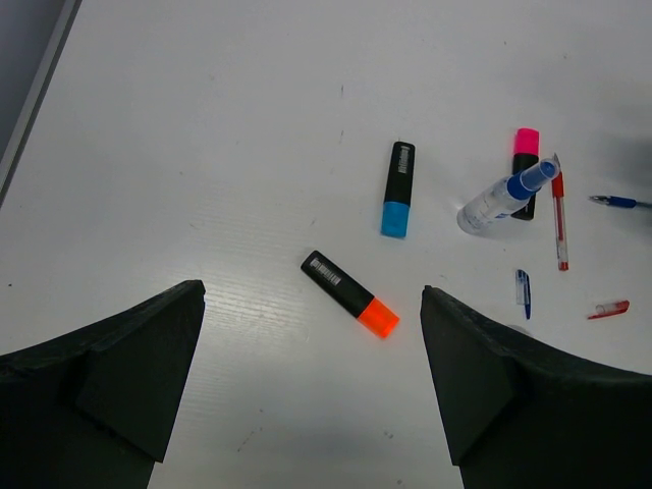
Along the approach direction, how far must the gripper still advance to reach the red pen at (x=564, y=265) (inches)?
6.9 in
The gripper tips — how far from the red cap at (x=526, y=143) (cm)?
39.5 cm
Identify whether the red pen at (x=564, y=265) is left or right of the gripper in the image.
right
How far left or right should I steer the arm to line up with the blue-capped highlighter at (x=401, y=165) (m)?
right 0.083 m
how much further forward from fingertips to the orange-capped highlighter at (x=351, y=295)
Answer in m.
0.121 m
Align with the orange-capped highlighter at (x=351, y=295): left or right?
right
